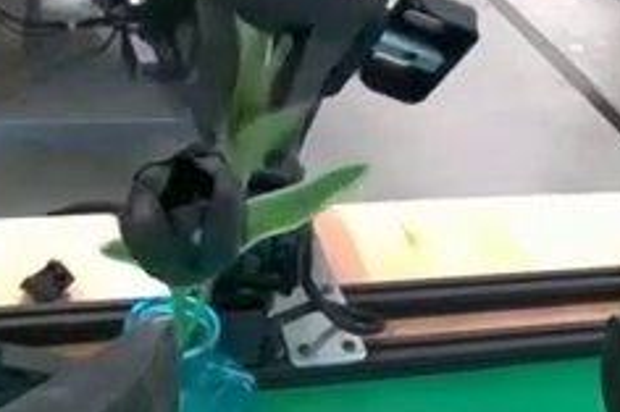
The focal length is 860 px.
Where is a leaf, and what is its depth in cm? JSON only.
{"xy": [285, 208], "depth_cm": 43.1}
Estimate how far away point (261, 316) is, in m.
0.52
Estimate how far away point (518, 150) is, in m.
2.49
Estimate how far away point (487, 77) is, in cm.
284.7
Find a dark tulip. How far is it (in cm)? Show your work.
Location: (185, 206)
Edge pixels: (156, 160), (215, 277)
Span in the image = √((215 − 156)² + (277 − 160)²) = 131 px
Actual span ≈ 5.4 cm
Distance = focal length × actual span ÷ span in the image = 860 × 5.4 ÷ 131 = 35.5 cm
